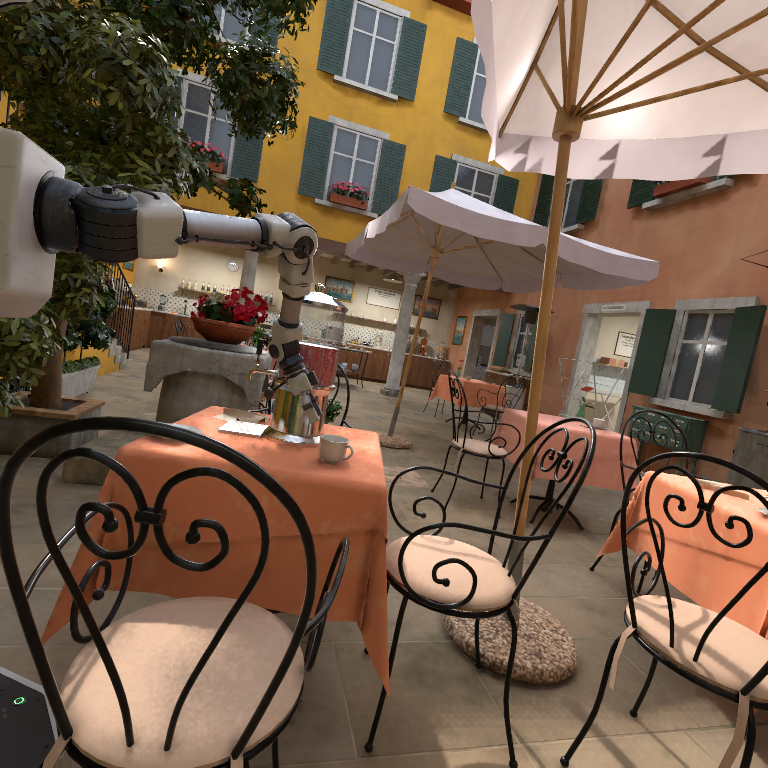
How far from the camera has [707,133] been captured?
5.928 feet

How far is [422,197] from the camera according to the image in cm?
326.9

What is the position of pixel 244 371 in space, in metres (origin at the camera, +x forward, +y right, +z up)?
(2.972, -0.931, 0.083)

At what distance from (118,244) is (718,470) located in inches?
238.36

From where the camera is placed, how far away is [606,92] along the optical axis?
1.476m

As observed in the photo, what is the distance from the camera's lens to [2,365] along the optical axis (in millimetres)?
1986

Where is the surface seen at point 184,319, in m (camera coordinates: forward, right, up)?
(10.395, -4.660, 1.506)

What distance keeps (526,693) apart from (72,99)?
10.586ft

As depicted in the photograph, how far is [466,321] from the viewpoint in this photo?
11783mm

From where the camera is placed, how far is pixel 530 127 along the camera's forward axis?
2.073 meters

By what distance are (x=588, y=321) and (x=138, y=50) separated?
22.947 feet

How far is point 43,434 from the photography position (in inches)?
18.52

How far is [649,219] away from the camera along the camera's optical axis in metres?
6.406

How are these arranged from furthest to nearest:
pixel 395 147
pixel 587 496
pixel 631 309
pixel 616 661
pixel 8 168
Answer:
1. pixel 395 147
2. pixel 631 309
3. pixel 587 496
4. pixel 616 661
5. pixel 8 168

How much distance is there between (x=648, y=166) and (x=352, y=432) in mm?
1684

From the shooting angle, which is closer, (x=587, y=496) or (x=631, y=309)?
(x=587, y=496)

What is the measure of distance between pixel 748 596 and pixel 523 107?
208.7 cm

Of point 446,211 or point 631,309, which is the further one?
point 631,309

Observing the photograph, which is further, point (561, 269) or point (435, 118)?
point (435, 118)

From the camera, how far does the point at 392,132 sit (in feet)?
28.174

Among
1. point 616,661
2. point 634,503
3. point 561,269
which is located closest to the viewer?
point 616,661

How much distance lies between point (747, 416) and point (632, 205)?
3.535 meters

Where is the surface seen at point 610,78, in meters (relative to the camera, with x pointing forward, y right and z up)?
(1.804, 0.918, 1.238)
